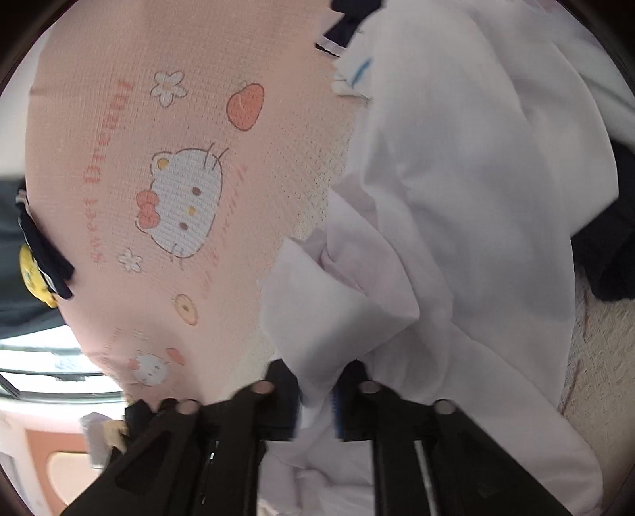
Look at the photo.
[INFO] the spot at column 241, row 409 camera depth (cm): 6.3
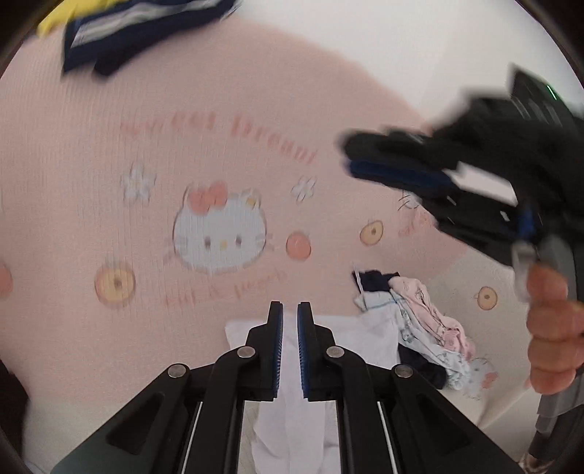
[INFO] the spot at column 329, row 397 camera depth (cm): 7.6
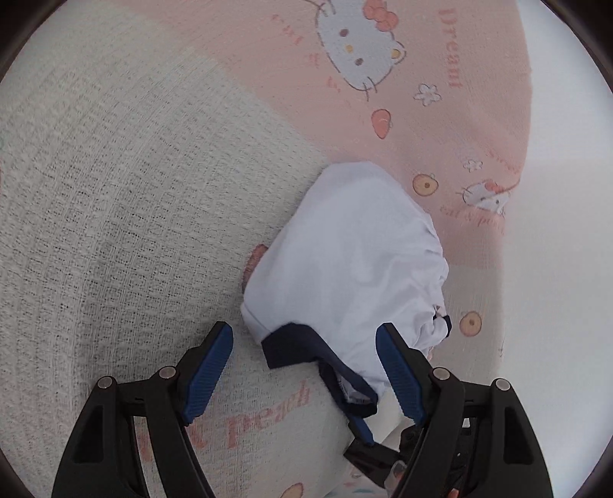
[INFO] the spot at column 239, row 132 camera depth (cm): 15.0
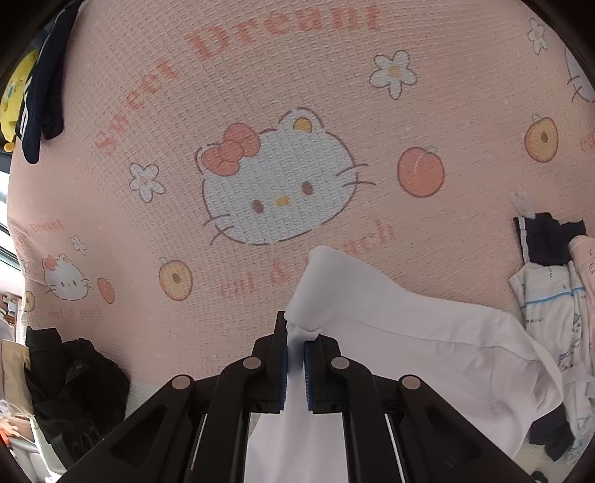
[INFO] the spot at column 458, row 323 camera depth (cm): 16.8
